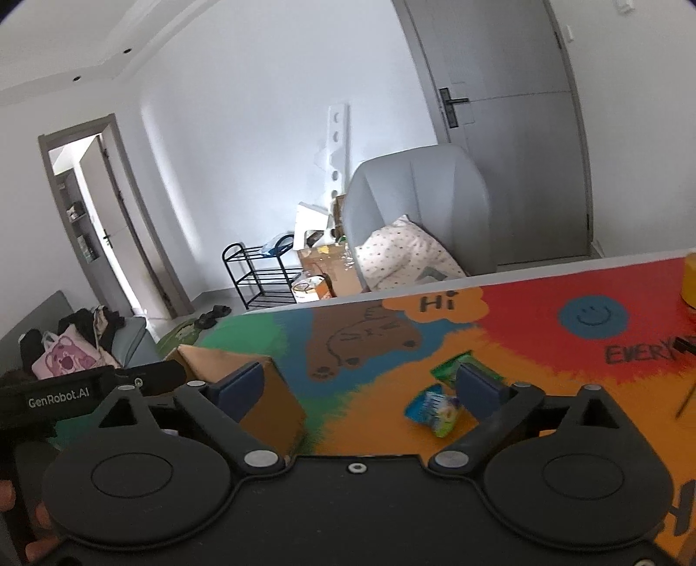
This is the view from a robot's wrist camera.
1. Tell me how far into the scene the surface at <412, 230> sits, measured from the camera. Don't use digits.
nine hundred fifty-nine millimetres
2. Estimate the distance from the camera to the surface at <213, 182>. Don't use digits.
two thousand two hundred twenty-one millimetres
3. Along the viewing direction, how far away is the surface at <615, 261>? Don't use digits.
three hundred eighty-six millimetres
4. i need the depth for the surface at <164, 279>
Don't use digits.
two thousand six hundred nine millimetres
